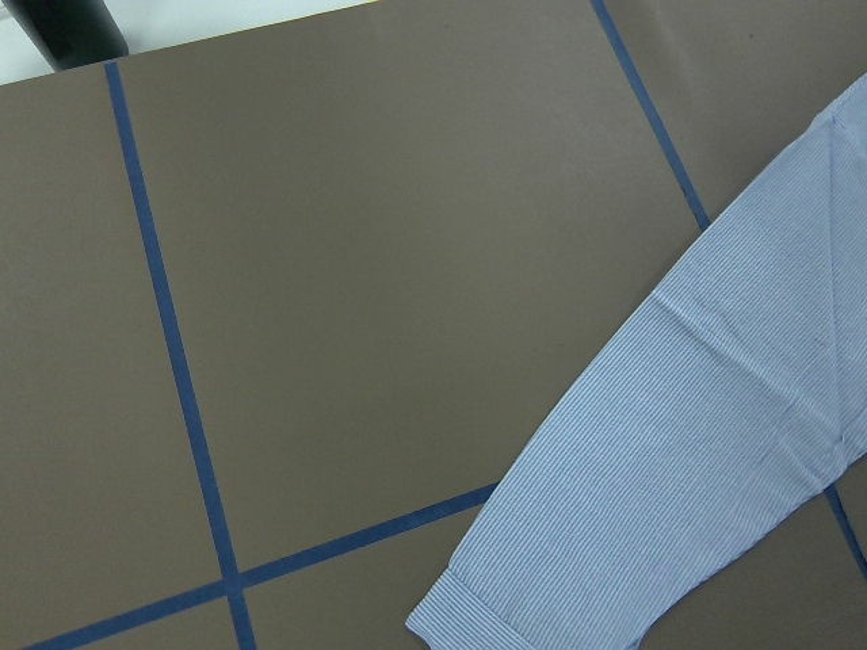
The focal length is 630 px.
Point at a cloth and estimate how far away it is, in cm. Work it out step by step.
Location: (714, 416)
Endpoints: (617, 334), (807, 499)
Size in the image = √((807 - 617)² + (499 - 334)²) = 252 px
Physical size ≈ 17.2 cm
Distance = focal length · physical size / size in the image = 630 · 17.2 / 252 = 43.0 cm
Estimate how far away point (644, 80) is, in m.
0.520
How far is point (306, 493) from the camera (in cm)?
41.4
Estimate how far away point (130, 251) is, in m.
0.450
